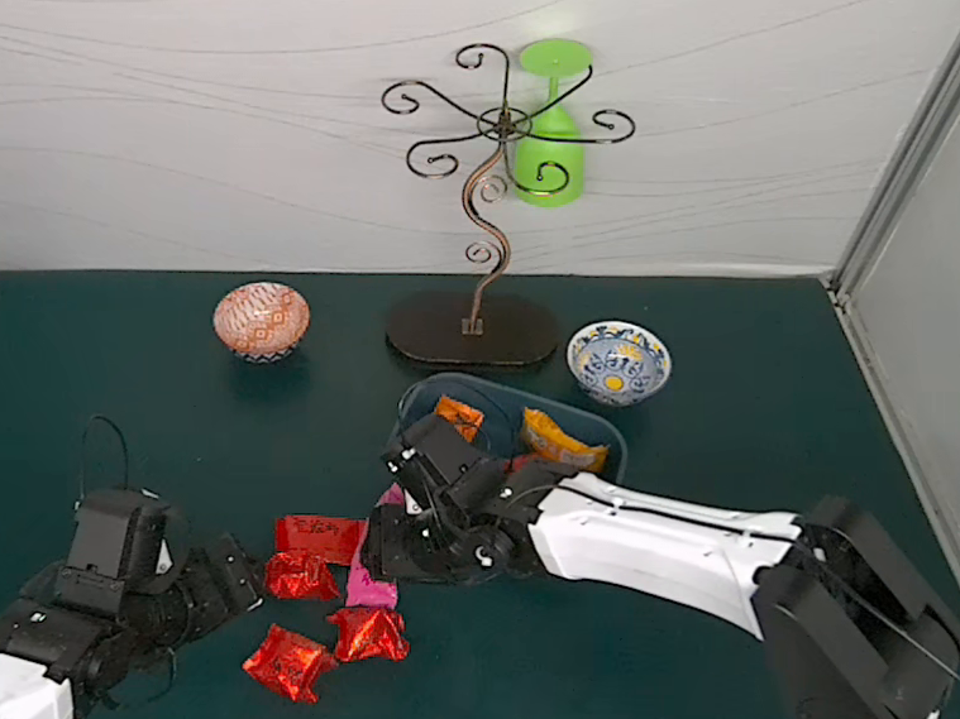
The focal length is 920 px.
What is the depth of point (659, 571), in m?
0.576
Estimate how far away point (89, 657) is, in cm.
59.1
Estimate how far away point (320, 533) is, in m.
0.988
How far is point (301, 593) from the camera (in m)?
0.923
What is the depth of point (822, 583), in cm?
55.2
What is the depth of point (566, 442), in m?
1.006
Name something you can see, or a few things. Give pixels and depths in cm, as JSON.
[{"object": "orange and blue patterned bowl", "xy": [261, 320], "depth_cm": 117.7}, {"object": "copper mug tree stand", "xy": [471, 329], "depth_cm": 117.1}, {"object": "blue yellow patterned small bowl", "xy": [626, 363], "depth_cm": 113.5}]
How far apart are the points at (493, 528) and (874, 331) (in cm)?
84.7
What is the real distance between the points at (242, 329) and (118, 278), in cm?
21.0
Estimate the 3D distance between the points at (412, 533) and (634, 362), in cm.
45.7
